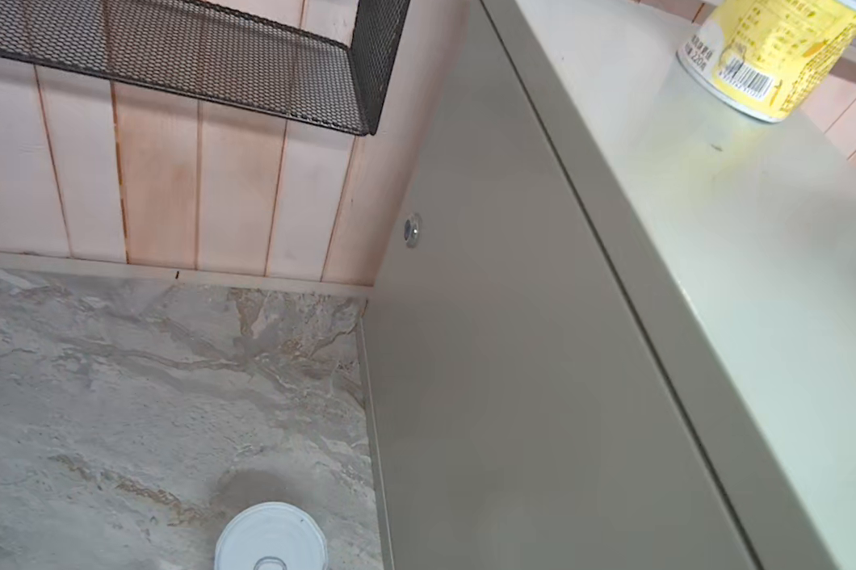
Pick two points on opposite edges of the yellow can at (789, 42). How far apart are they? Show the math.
Physical size ≈ 6.8 cm
Opposite edges: (724, 0), (829, 68)
Apparent size = √((829 - 724)² + (68 - 0)²) = 125 px
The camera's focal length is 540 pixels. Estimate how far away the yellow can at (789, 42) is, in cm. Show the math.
Depth = focal length × physical size / apparent size = 540 × 6.8 / 125 = 29.4 cm
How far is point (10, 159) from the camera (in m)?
0.465
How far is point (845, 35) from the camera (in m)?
0.284
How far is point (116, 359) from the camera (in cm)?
47.9
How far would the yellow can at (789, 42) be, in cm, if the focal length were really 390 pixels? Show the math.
Depth = focal length × physical size / apparent size = 390 × 6.8 / 125 = 21.2 cm
